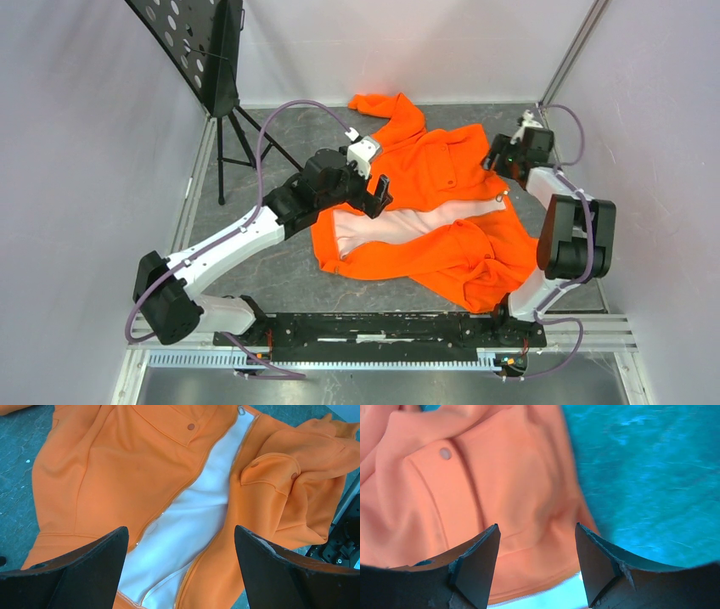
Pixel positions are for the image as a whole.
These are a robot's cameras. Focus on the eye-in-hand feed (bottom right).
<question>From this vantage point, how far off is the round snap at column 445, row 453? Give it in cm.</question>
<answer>around 23.0 centimeters</answer>
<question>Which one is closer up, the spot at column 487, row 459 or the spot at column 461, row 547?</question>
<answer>the spot at column 461, row 547</answer>
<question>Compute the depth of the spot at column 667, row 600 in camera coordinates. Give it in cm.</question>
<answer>around 4.9 centimeters</answer>
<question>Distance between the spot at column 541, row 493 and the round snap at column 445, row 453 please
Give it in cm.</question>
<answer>around 13.4 centimeters</answer>
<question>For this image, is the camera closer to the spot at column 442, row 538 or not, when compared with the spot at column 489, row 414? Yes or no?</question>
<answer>no</answer>
